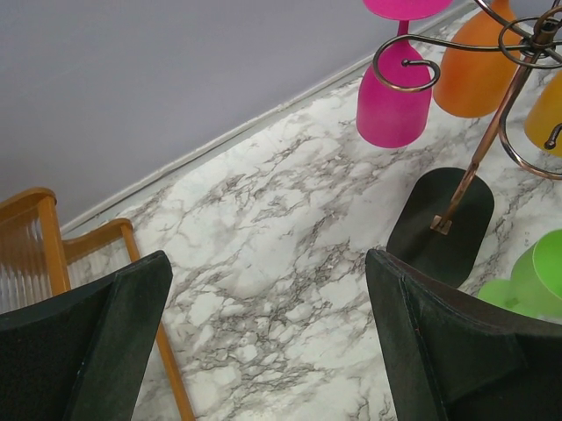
Q1. What's the z-distance of the spot at x=519, y=120 from the camera? Answer in mm. Use a full sentence.
A1. The camera is separated from the spot at x=519, y=120 by 604 millimetres.

Q2. From the camera's point of view, is the spot at x=306, y=165 more than 1000 millimetres away? Return a boolean.
A2. False

Q3. Measure the spot at x=456, y=180 to the spot at x=491, y=193, straight line. Answer in mm. Use a full sentence.
A3. Measured point to point, the spot at x=456, y=180 and the spot at x=491, y=193 are 54 millimetres apart.

